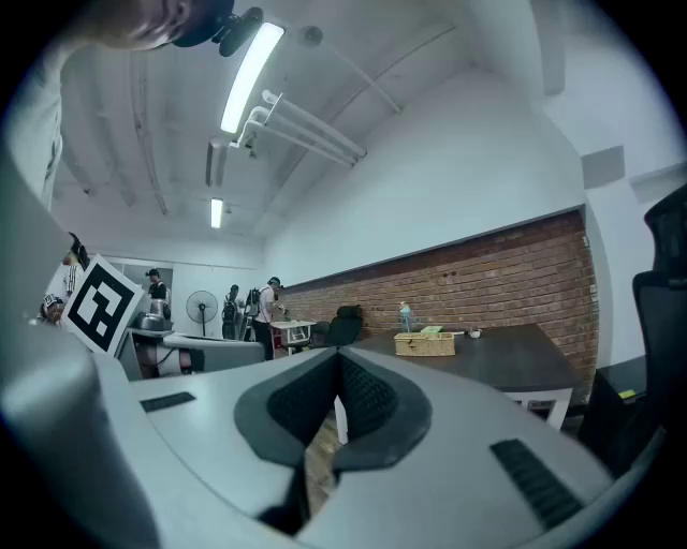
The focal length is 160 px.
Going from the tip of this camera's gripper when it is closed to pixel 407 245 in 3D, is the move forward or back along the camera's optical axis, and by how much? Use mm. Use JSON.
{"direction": "forward", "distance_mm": 1237}

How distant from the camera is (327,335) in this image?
184.3cm

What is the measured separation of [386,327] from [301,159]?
8.384 ft

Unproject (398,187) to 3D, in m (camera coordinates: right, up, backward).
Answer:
(0.529, 0.807, -1.422)

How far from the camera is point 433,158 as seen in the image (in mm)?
1155

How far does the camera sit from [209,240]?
363.1 cm

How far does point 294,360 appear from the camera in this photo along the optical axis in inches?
3.64

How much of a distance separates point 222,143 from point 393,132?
6.331ft

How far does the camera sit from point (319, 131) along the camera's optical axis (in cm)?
154.7

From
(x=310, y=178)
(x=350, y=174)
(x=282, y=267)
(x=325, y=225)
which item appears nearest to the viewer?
(x=350, y=174)

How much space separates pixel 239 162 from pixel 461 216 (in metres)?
3.047

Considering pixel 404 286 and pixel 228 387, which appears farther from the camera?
pixel 404 286

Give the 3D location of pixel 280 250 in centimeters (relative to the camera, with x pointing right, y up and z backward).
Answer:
(-146.5, 46.7, -359.0)

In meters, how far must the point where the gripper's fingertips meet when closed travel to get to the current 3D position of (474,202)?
1.371

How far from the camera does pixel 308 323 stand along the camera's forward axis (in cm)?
255.2

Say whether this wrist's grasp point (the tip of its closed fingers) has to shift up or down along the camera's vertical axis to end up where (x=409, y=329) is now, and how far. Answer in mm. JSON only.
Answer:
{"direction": "down", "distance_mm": 424}

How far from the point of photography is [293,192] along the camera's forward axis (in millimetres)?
2854

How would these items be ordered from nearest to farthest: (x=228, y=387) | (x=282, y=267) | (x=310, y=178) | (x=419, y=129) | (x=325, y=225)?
(x=228, y=387), (x=419, y=129), (x=325, y=225), (x=310, y=178), (x=282, y=267)

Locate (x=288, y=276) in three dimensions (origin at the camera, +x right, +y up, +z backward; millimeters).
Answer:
(-1129, -114, -3175)

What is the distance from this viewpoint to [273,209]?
333.7cm

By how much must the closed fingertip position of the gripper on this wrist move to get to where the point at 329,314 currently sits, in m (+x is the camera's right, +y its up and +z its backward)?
(-0.213, -0.597, -2.212)

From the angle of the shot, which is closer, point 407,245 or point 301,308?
point 407,245

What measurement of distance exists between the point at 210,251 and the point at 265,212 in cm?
195.0

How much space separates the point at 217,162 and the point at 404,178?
88.66 inches

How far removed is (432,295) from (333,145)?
1.979 m

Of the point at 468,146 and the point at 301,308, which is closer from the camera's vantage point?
the point at 468,146

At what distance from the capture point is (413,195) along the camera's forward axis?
1306 millimetres
